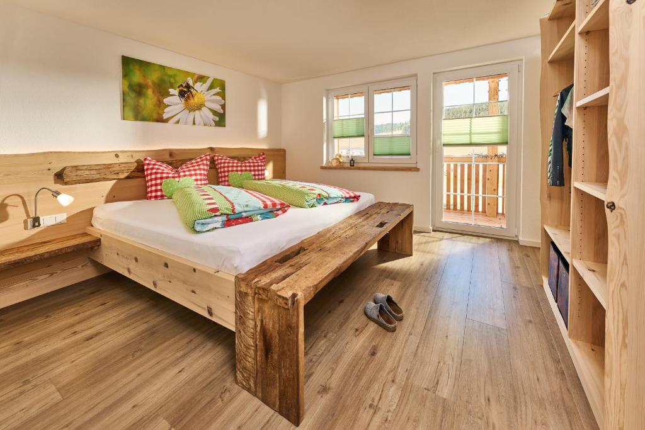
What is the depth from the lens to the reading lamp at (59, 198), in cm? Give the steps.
Opposite edges: (46, 186), (31, 229)
True size parallel to the image plane ≈ 31.4 cm
Size in pixels = √((46 − 31)² + (229 − 186)²) = 46 px
Focal length ≈ 320 px
Distance from the camera = focal length × true size ÷ size in pixels = 320 × 31.4 ÷ 46 = 218.4 cm
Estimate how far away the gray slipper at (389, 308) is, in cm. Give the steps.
Opposite edges: (374, 294), (403, 318)
True size parallel to the image plane ≈ 23.5 cm
Size in pixels = √((403 − 374)² + (318 − 294)²) = 38 px
Distance from the camera = focal length × true size ÷ size in pixels = 320 × 23.5 ÷ 38 = 197.9 cm
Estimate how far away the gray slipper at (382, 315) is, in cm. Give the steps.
Opposite edges: (365, 305), (396, 326)
True size parallel to the image plane ≈ 22.6 cm
Size in pixels = √((396 − 365)² + (326 − 305)²) = 37 px
Distance from the camera = focal length × true size ÷ size in pixels = 320 × 22.6 ÷ 37 = 195.5 cm
